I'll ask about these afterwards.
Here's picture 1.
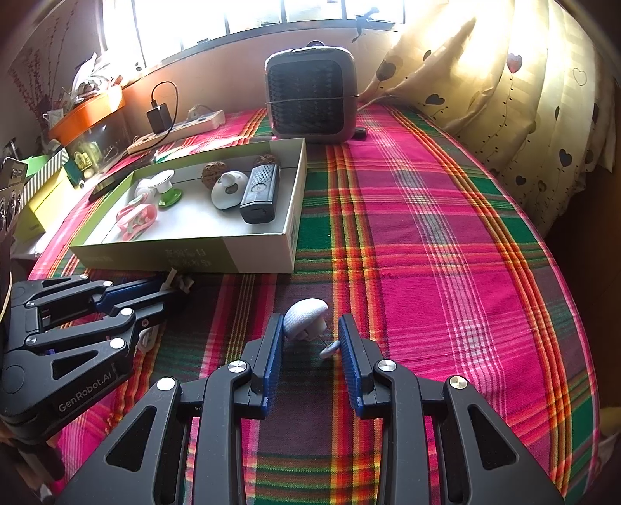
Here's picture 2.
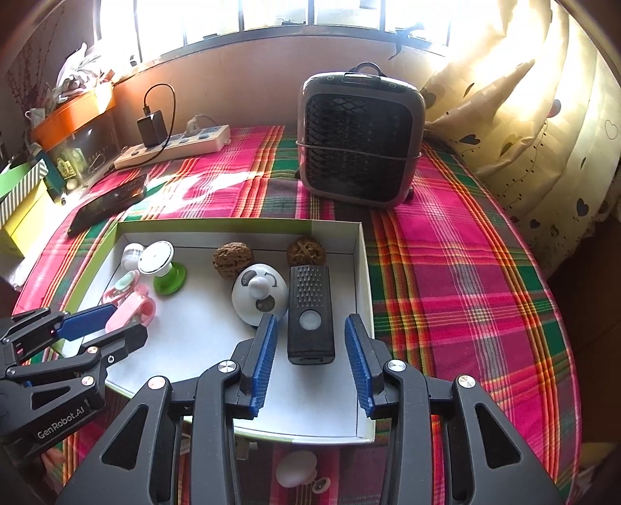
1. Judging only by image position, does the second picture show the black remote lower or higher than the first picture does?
lower
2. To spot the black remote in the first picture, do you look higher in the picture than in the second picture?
yes
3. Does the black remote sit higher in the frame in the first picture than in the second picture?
yes
